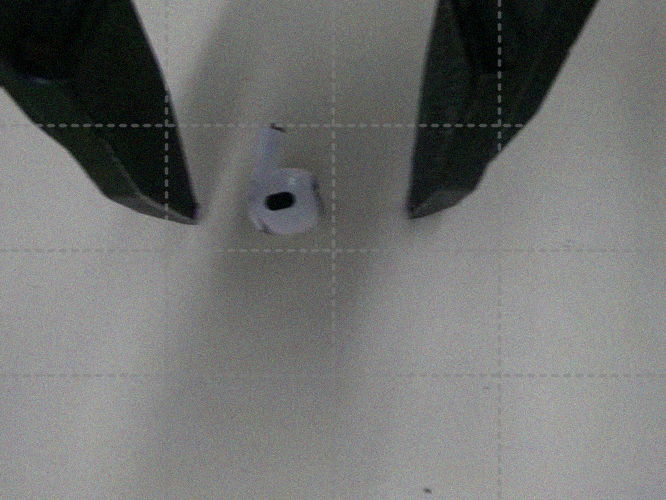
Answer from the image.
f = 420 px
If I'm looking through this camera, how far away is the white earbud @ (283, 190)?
0.099 m from the camera.
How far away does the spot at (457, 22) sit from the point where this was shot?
0.064 m, roughly.
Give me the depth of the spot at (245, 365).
The spot at (245, 365) sits about 0.095 m away.
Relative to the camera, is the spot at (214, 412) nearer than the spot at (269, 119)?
yep
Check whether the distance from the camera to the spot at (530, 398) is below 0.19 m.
yep
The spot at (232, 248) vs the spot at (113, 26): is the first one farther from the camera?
yep
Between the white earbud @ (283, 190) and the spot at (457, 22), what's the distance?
They're about 0.051 m apart.
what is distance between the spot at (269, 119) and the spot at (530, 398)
About 0.092 m.
